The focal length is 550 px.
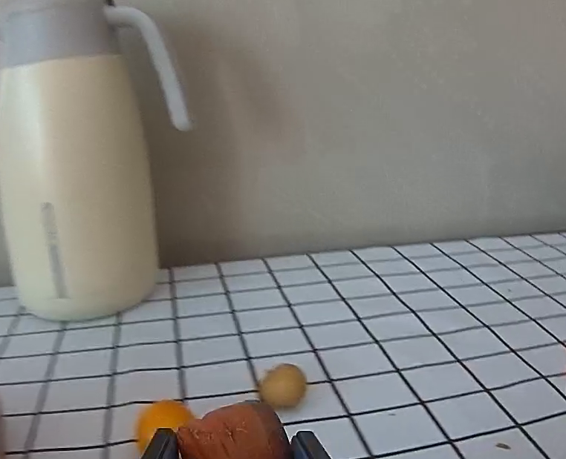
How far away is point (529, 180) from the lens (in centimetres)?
66.1

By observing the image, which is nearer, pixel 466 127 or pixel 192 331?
pixel 192 331

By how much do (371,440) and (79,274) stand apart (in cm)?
26.7

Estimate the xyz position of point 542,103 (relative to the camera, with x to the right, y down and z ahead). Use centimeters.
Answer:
(32.8, -16.8, 63.9)

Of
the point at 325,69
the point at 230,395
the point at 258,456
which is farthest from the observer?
the point at 325,69

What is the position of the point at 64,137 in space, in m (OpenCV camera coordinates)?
(-0.167, -0.075, 0.406)

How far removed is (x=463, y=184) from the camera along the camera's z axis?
643 millimetres

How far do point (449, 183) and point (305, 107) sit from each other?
0.194m

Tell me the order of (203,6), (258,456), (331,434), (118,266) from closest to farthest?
(258,456), (331,434), (118,266), (203,6)

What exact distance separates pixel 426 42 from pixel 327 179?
0.196 m

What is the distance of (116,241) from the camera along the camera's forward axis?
44.2 centimetres

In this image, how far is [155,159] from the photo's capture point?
56.4cm

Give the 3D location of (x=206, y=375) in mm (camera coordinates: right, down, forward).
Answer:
(-51, 98, 362)

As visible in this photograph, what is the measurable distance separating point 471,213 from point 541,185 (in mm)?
112

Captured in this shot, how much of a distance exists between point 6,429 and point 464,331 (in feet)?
1.108

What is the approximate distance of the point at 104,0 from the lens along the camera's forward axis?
1.354 feet

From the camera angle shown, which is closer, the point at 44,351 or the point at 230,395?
the point at 230,395

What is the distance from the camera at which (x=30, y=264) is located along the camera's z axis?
16.73 inches

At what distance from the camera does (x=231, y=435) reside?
13.4cm

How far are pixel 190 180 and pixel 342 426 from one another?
34.5cm

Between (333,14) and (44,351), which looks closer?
(44,351)

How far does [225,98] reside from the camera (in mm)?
564

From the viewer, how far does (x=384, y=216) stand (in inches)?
24.89
